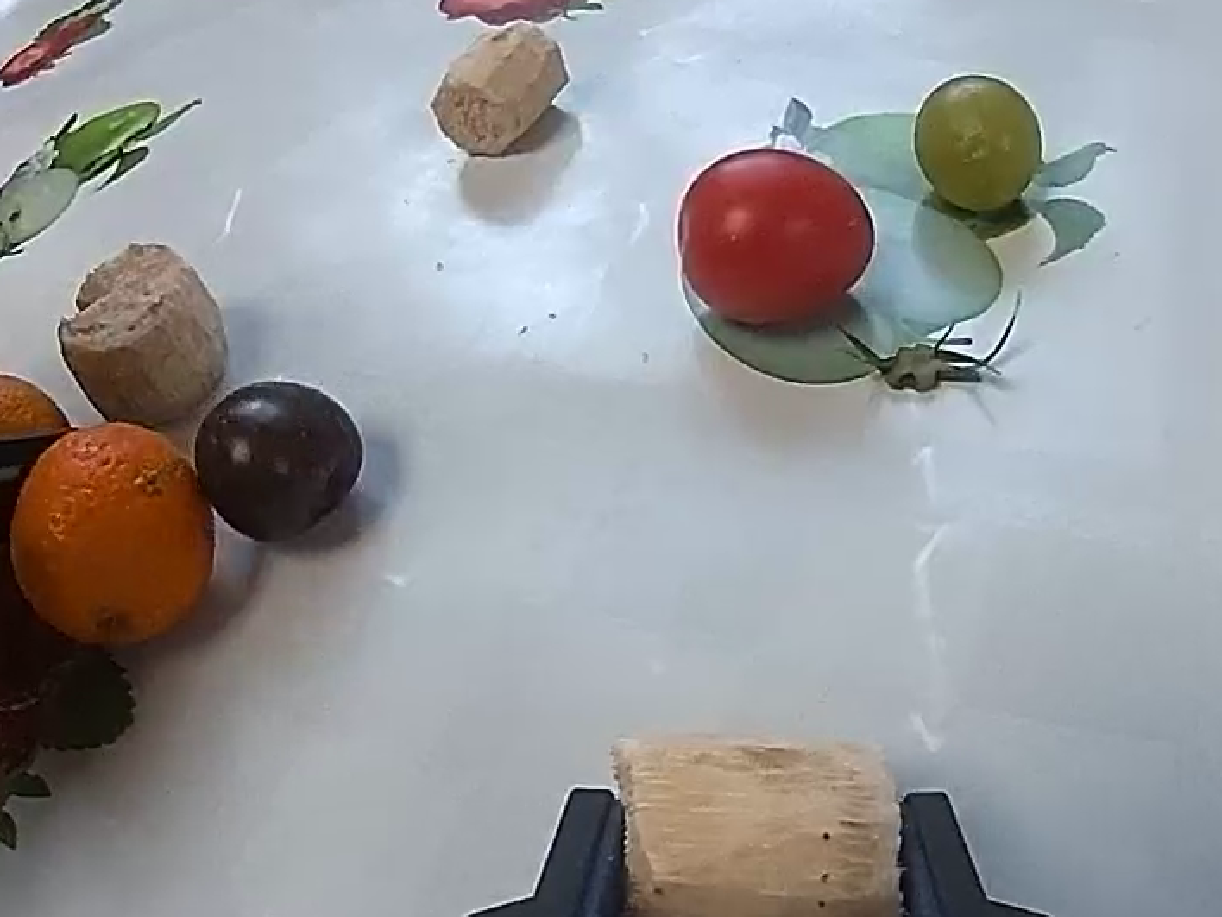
(1) If the green fruit at (976,142) stays put and the beige cork-like cylinder at (760,881) is nudged so they separate, which way is the beige cork-like cylinder at (760,881) nudged, left or right, as the camera sees it?
Solution: Left.
(2) If the image were flipped horizontally, which would be further left, the green fruit at (976,142) or the beige cork-like cylinder at (760,881)?
Solution: The green fruit.
(3) Ranked by vertical place in the image, with rank 1 nearest the top edge, which of the green fruit at (976,142) or the beige cork-like cylinder at (760,881) has the lower-numbered rank?
Solution: The green fruit.
(4) If paint floods the photo upward from the bottom, does the beige cork-like cylinder at (760,881) stay clear of it longer than the red tomato at (774,235)?
Solution: No.
(5) If the beige cork-like cylinder at (760,881) were put where the red tomato at (774,235) is and the red tomato at (774,235) where the beige cork-like cylinder at (760,881) is, would the red tomato at (774,235) be moving toward the camera?
Solution: Yes.
